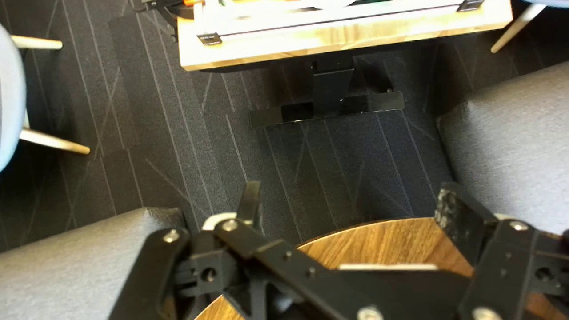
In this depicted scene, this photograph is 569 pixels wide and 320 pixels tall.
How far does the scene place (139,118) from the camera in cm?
155.8

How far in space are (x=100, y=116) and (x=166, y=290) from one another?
1.75 m

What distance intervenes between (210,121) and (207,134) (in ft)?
0.21

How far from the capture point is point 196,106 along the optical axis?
152.5 cm

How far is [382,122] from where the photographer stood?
1.43m

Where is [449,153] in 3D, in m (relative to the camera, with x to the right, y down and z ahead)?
(0.648, -0.032, 1.299)

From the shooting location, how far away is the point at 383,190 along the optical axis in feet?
4.58

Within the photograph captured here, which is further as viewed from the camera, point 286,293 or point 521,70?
point 521,70

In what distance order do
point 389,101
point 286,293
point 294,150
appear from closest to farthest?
point 286,293
point 389,101
point 294,150

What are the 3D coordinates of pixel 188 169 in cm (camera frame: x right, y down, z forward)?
(-45.4, 3.7, 150.2)

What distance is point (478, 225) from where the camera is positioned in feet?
0.41

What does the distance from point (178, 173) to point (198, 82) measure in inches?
17.27

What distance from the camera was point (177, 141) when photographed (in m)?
1.52

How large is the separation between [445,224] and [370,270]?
73 millimetres

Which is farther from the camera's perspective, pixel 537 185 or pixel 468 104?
pixel 468 104

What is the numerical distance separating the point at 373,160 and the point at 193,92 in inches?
34.73

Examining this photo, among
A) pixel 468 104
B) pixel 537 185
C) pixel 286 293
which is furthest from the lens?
pixel 468 104

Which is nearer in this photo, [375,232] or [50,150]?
[375,232]

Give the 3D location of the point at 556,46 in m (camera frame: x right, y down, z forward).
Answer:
(1.179, -0.504, 1.428)

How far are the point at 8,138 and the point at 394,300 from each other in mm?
1379

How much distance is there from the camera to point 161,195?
1506 millimetres

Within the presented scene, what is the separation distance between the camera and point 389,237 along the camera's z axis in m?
0.35

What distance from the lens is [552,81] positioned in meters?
1.00
